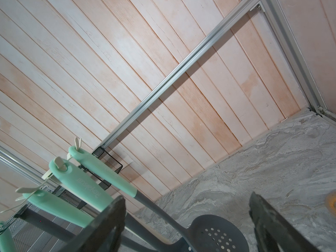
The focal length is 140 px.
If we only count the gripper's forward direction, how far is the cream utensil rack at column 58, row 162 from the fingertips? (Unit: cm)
Around 7cm
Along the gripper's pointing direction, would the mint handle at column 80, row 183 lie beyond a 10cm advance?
No
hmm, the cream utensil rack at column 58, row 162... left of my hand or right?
Left
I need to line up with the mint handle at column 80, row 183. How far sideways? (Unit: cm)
14cm left
